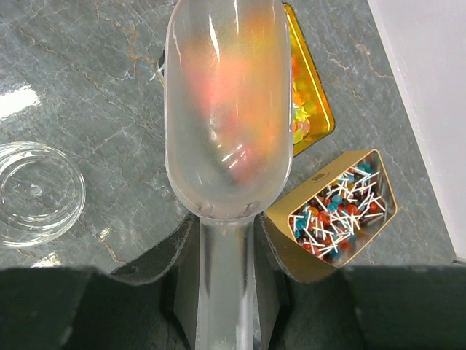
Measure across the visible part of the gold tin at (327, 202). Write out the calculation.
True size ≈ 12.9 cm
Edges: (310, 178), (361, 248)
Size in pixels = sqrt((361 - 310)^2 + (248 - 178)^2) = 87 px
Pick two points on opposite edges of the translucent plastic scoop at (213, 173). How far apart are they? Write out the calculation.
True size ≈ 5.6 cm
Edges: (168, 174), (288, 173)
Size in pixels = sqrt((288 - 168)^2 + (174 - 173)^2) = 120 px
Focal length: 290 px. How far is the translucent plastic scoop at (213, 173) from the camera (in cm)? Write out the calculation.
Distance from the camera = focal length * true size / size in pixels = 290 * 5.6 / 120 = 13.5 cm
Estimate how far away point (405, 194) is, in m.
0.528
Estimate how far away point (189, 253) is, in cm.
9.1
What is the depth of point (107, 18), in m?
0.294
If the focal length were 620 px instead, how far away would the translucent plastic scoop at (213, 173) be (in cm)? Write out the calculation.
Distance from the camera = focal length * true size / size in pixels = 620 * 5.6 / 120 = 28.9 cm
